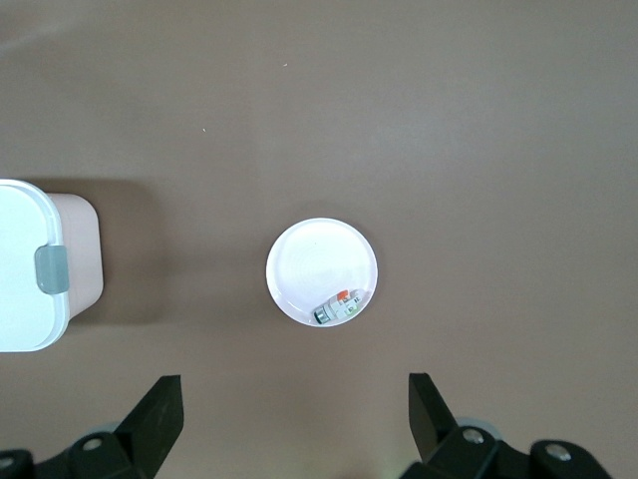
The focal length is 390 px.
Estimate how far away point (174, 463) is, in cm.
72.1
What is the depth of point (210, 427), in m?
0.707
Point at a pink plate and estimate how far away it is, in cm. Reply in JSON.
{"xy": [314, 259], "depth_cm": 64.9}
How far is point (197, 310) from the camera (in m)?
0.675
